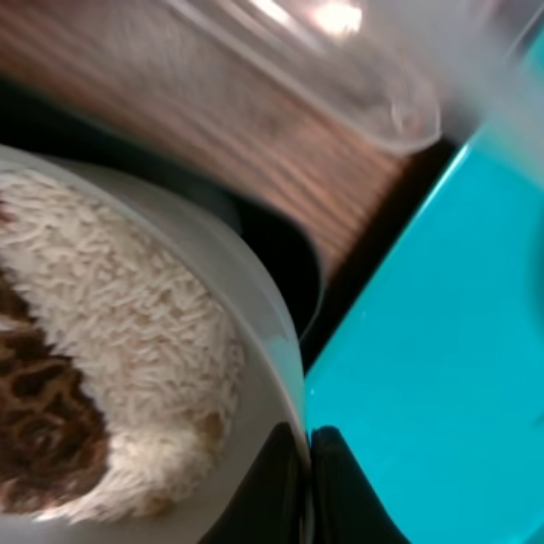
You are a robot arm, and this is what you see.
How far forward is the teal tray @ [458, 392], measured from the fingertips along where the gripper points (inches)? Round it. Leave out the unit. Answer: 5
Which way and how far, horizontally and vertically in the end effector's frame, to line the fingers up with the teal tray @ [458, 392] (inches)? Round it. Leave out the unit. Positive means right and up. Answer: 3, -3
